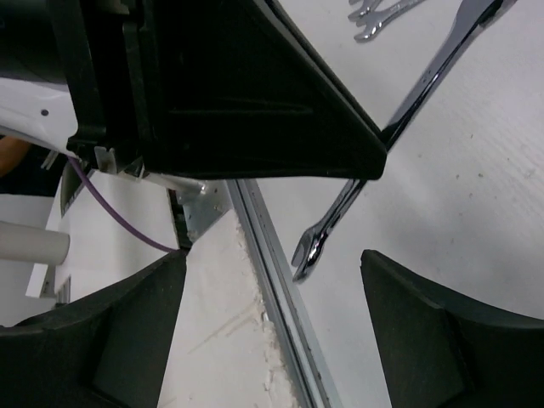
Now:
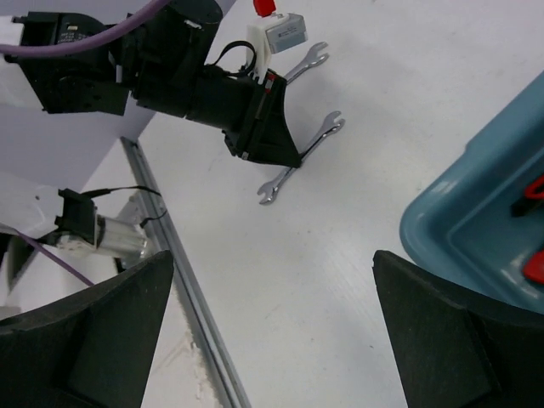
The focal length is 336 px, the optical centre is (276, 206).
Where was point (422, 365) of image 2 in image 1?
on the gripper
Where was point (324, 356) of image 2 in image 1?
hidden
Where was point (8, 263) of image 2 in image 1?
[63, 185]
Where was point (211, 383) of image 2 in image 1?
[287, 374]
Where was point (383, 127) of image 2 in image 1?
out of view
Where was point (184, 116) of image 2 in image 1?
moved
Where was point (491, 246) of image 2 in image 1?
out of view
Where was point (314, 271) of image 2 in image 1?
[485, 242]
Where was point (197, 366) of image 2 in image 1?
[269, 346]
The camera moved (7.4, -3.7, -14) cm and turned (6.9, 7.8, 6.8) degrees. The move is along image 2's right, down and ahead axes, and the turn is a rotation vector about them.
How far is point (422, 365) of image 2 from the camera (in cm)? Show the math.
In image 1: it moves with the camera, so can't triangulate
Estimated depth: about 10.1 cm
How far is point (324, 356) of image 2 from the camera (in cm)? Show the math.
In image 1: hidden, so can't triangulate
Estimated depth: about 35.0 cm
